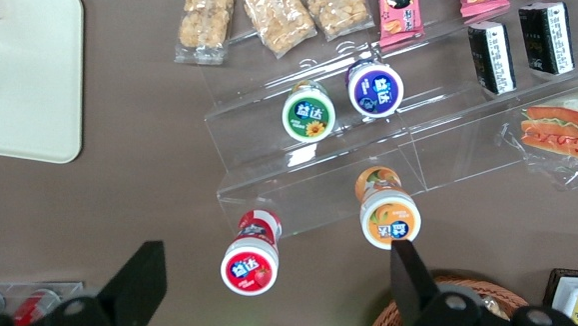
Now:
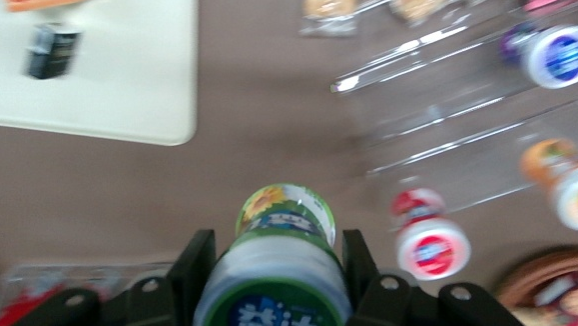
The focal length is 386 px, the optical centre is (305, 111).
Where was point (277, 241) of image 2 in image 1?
out of view
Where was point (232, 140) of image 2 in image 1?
[118, 160]
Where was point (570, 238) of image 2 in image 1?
[444, 263]
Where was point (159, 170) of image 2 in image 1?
[47, 187]
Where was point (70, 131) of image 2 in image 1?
out of view
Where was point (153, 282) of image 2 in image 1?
on the gripper
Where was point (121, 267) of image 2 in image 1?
[5, 287]
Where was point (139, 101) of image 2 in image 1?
[27, 119]
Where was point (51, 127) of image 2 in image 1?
out of view
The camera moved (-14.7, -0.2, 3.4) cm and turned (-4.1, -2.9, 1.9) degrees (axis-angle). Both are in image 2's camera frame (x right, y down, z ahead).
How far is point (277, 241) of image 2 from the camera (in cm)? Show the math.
Same point in image 1: out of view, so can't triangulate
Estimated depth ~ 13.1 cm
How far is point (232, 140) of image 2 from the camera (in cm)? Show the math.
Same point in image 1: (118, 160)
Lens distortion: small
Corrected for the turn = (118, 160) rotated by (4.1, 2.9, -1.9) degrees = (144, 137)
Shift in x = 144 - 232 = -88 px
Pixels from centre = 144 - 305 = -161 px
Depth = (focal length * move right - pixels from centre * move ahead) / shift = (386 * (-14.7) - (-161) * 3.4) / (-88) = (-5674.2 - (-547.4)) / (-88) = -5126.8 / (-88) = 58.3 cm
